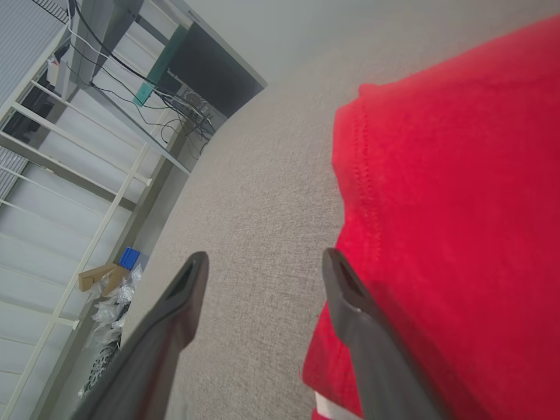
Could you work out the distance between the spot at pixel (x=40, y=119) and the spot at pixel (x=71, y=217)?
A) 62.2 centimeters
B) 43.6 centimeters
A
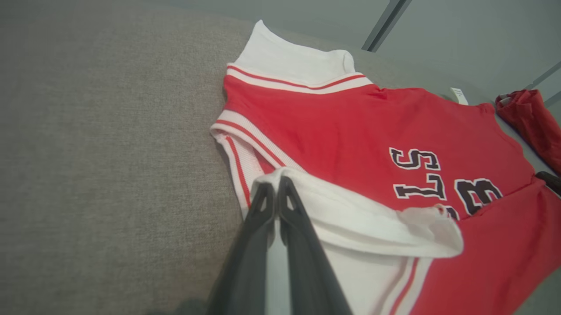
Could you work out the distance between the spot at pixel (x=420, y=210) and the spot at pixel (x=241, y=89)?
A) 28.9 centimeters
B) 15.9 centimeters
B
